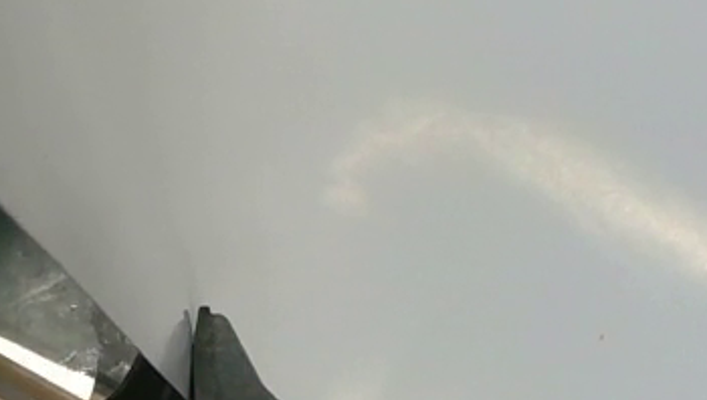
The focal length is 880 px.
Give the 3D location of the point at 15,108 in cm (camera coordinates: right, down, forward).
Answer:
(-6.3, -1.7, 15.5)

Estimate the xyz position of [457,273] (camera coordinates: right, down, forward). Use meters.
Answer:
(0.024, 0.018, 0.219)

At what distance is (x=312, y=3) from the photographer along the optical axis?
0.581 ft

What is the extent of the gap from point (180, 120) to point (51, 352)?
5.5 centimetres

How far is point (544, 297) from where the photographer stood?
0.23 m

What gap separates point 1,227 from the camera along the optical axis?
0.526ft

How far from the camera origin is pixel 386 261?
207 mm

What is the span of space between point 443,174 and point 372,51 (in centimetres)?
3.6

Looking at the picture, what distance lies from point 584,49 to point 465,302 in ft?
0.21

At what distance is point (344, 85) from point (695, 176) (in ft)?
0.36

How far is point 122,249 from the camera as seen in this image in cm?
17.5

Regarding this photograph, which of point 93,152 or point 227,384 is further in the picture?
point 93,152

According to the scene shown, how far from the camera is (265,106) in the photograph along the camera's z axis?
0.18 meters

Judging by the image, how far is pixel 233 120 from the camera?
0.582ft

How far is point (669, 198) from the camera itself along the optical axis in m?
0.24

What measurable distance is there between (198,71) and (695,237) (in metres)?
0.15

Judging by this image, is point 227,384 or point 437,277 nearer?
point 227,384

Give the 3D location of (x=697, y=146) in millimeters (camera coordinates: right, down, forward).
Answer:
(87, -14, 243)

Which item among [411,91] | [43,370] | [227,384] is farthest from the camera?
[411,91]

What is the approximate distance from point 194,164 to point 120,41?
3.0cm

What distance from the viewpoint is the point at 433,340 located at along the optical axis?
222 mm

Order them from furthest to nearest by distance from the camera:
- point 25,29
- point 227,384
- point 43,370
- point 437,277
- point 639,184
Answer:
point 639,184 > point 437,277 > point 43,370 > point 25,29 > point 227,384

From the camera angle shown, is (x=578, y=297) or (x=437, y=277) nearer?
(x=437, y=277)
